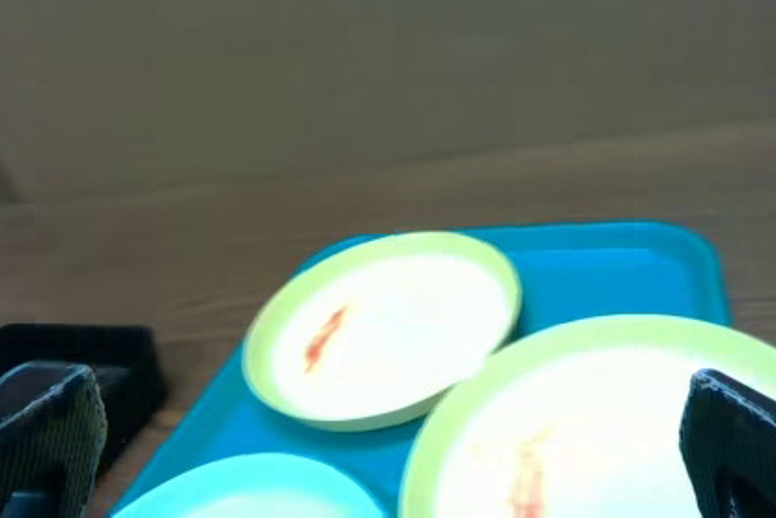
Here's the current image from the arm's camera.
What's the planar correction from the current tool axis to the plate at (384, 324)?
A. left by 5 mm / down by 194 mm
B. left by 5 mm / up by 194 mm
A.
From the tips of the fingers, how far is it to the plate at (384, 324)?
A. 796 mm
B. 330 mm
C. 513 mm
B.
